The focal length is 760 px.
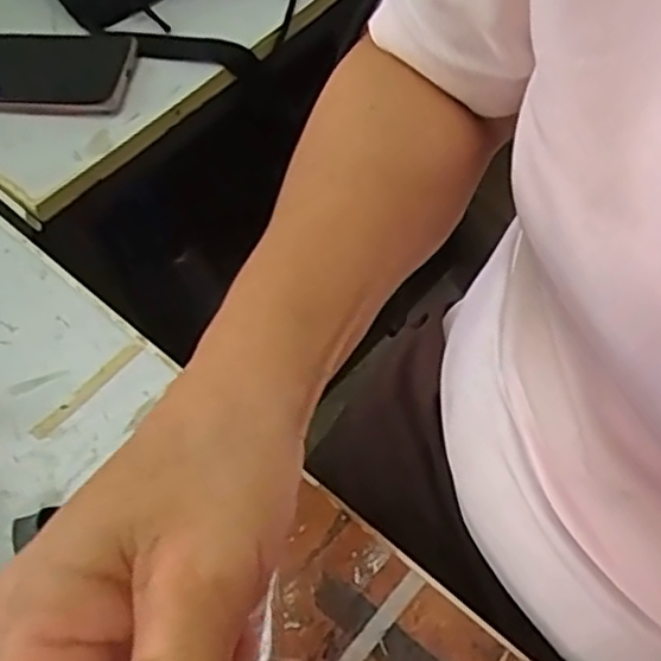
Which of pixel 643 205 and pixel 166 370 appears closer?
pixel 643 205

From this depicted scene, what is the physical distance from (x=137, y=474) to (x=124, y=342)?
11.93 inches

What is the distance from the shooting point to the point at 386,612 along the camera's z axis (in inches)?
14.52

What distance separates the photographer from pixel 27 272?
50.8 centimetres

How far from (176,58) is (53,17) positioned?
0.341 ft

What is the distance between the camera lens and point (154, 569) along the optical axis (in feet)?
0.556

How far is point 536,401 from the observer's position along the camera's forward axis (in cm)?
32.8

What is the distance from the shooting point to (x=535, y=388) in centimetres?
32.7

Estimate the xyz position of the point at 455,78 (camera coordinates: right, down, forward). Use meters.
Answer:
(0.050, -0.100, 0.297)

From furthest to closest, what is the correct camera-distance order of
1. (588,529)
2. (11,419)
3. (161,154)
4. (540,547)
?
(161,154) → (11,419) → (540,547) → (588,529)

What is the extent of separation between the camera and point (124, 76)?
22.36 inches

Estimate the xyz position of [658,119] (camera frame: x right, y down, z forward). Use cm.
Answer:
(9.4, -6.1, 21.0)

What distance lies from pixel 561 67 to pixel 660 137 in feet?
0.123

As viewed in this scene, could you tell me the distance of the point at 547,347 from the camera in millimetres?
312

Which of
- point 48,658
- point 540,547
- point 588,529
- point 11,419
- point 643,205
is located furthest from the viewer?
point 11,419

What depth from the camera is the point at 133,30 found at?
0.606 m

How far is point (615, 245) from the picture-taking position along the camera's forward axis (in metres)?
0.232

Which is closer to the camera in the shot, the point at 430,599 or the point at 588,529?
the point at 588,529

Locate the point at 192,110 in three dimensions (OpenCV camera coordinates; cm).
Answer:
(-10.4, -16.9, 58.8)

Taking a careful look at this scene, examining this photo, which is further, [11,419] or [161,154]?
[161,154]

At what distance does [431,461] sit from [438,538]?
4.5 centimetres

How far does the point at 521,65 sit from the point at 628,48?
0.082 meters

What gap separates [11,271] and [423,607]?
0.334m
